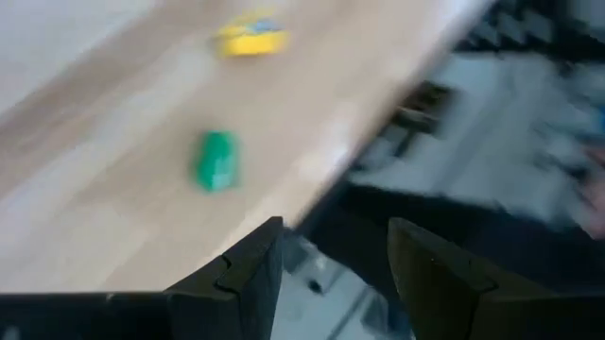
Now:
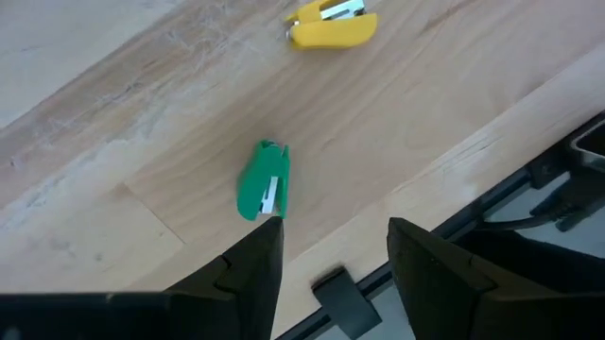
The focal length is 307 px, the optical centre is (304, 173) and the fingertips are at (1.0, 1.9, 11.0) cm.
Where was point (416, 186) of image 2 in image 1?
[314, 150]
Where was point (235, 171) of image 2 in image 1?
[191, 157]
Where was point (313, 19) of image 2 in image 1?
[239, 35]
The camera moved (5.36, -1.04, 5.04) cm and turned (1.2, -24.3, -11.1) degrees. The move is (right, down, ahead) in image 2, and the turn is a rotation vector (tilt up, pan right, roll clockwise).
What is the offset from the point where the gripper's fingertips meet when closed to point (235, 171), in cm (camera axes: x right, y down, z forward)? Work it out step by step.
Match in image 1: (191, 157)
Lens distortion: small
Without the rotation = (191, 157) rotated by (-1.2, 24.3, 11.1) degrees = (329, 156)
Disparity in x = 329 − 235 = 94 px
Pixels from centre = 329 − 304 = 25 px
Depth = (focal length × move right − pixels from centre × move ahead) ÷ disparity = (307 × 5.36 − 25 × 5.04) ÷ 94 = (1645.52 − 126) ÷ 94 = 1519.52 ÷ 94 = 16.2 cm
Right of the camera = (x − centre x) × depth ÷ focal length = (235 − 304) × 16.2 ÷ 307 = -3.6 cm
Down from the camera = (y − centre y) × depth ÷ focal length = (171 − 173) × 16.2 ÷ 307 = -0.1 cm
Offset = (right, down, depth) − fingertips = (-3.6, -0.1, 16.2) − (1.0, 1.9, 11.0) = (-4.6, -2.0, 5.2) cm
Between the fingers? no
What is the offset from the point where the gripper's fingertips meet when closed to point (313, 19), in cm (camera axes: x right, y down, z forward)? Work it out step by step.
Match in image 1: (239, 35)
Lens distortion: small
Without the rotation = (239, 35) rotated by (-1.2, 24.3, 11.1) degrees = (398, 43)
Disparity in x = 398 − 313 = 85 px
Pixels from centre = 398 − 304 = 94 px
Depth = (focal length × move right − pixels from centre × move ahead) ÷ disparity = (307 × 5.36 − 94 × 5.04) ÷ 85 = (1645.52 − 473.76) ÷ 85 = 1171.76 ÷ 85 = 13.8 cm
Right of the camera = (x − centre x) × depth ÷ focal length = (313 − 304) × 13.8 ÷ 307 = 0.4 cm
Down from the camera = (y − centre y) × depth ÷ focal length = (19 − 173) × 13.8 ÷ 307 = -6.9 cm
Offset = (right, down, depth) − fingertips = (0.4, -6.9, 13.8) − (1.0, 1.9, 11.0) = (-0.6, -8.8, 2.8) cm
Between the fingers? no
